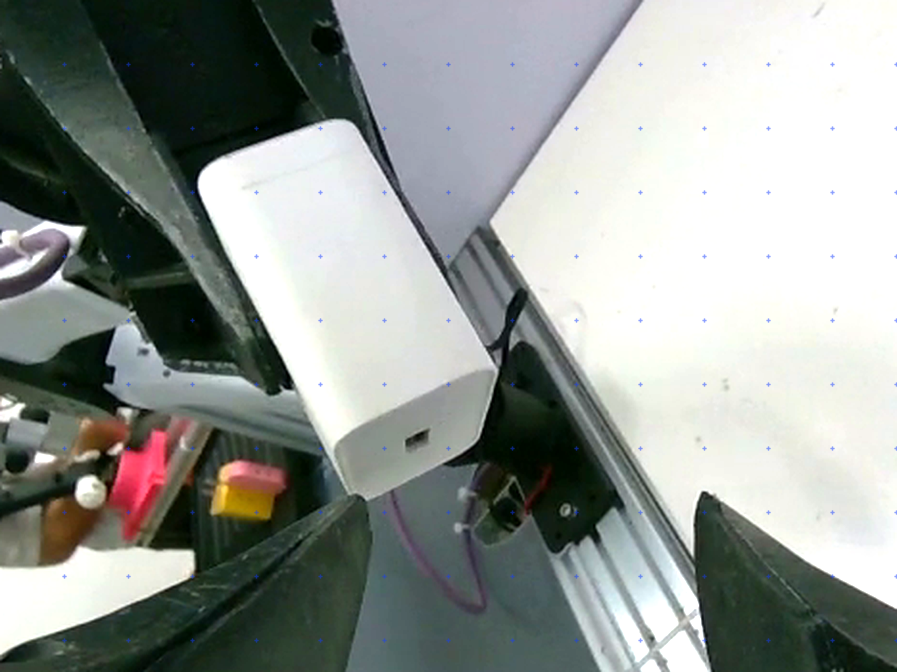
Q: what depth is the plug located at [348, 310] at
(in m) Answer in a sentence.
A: From the viewpoint of this photo, the plug located at [348, 310] is 0.128 meters away.
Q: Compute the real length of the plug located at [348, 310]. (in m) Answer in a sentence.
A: The maximum extent of the plug located at [348, 310] is roughly 0.068 meters.
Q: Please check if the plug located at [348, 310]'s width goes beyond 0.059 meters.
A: No
